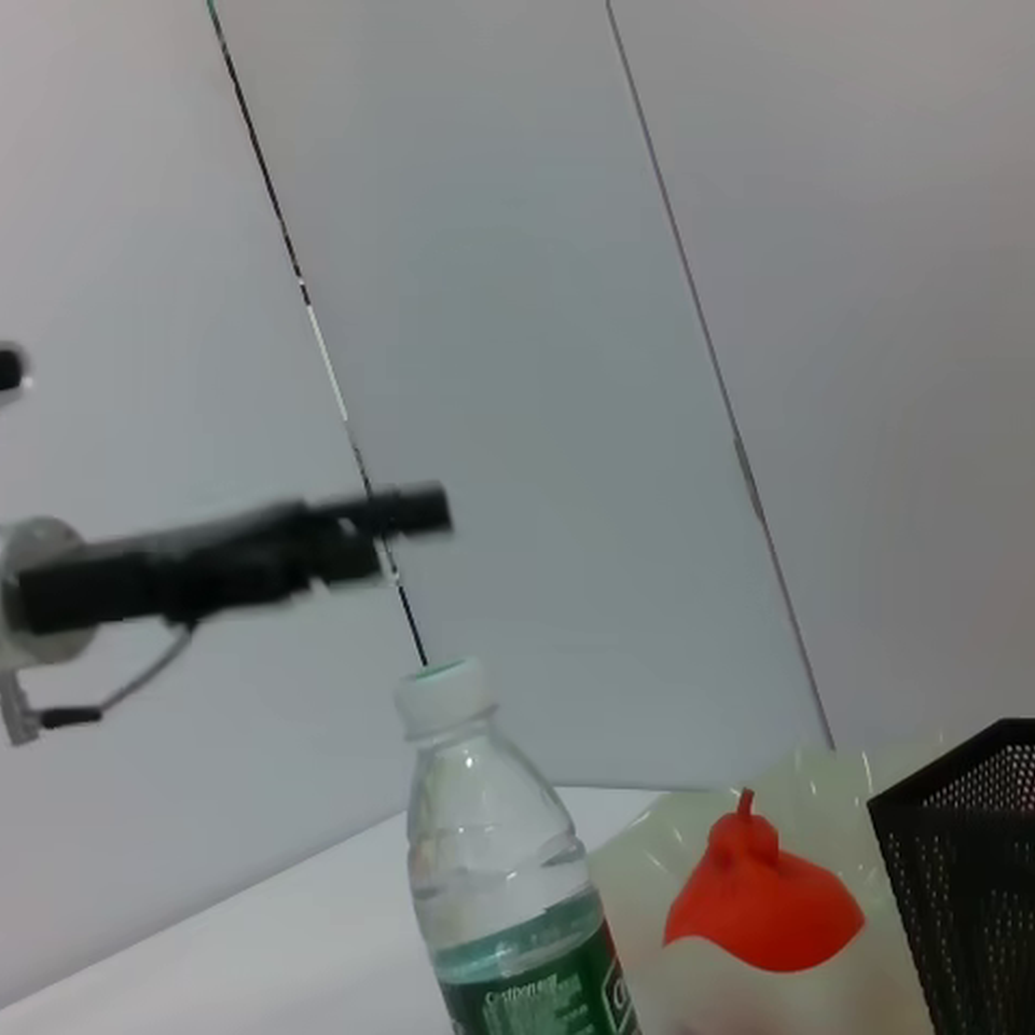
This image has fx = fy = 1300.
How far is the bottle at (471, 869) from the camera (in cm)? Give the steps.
True size ≈ 5.7 cm
Edges: (412, 888), (577, 838)
Size in pixels = √((577 − 412)² + (888 − 838)²) = 172 px
Depth = focal length × true size / size in pixels = 1300 × 5.7 / 172 = 43.1 cm
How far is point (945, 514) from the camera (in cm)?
63.1
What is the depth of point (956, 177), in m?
0.58
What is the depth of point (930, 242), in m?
0.59
